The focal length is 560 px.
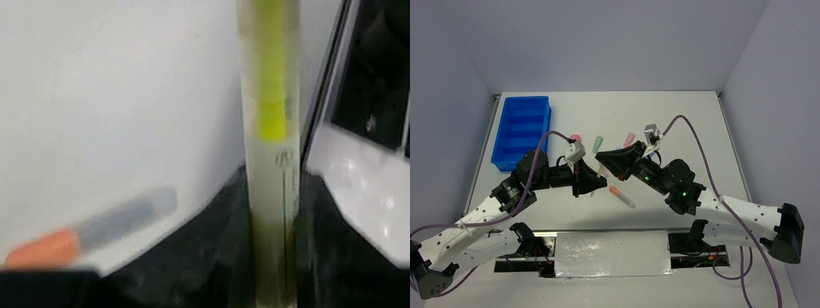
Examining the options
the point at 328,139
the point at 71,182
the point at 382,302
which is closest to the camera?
the point at 382,302

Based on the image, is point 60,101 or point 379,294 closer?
point 379,294

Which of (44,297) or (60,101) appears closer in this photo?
(44,297)

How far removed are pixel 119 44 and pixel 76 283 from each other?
0.47 m

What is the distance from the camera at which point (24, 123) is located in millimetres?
436

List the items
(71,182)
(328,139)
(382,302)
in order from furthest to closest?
(328,139)
(71,182)
(382,302)

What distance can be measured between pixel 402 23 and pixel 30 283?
1.510ft

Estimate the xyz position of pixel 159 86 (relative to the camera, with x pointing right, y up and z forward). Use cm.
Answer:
(-3.7, 5.7, 47.6)

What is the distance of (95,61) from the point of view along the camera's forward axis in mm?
473

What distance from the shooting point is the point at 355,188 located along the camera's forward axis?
1.533 ft

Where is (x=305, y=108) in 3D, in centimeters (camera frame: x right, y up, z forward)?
(9.3, 4.2, 50.1)

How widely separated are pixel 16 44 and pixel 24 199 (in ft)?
0.43

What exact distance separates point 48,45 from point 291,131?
0.41 meters

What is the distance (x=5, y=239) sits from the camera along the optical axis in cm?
39.9

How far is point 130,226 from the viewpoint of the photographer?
1.344 feet

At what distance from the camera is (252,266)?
0.297 ft

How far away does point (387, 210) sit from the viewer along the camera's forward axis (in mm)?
466

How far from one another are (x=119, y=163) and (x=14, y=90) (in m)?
0.10

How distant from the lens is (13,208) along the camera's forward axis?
40.8 cm

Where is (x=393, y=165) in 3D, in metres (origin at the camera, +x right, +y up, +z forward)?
(0.171, -0.011, 0.486)

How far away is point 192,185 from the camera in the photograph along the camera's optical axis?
17.45 inches

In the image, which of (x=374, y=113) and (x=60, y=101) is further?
(x=374, y=113)

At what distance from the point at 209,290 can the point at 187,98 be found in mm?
410
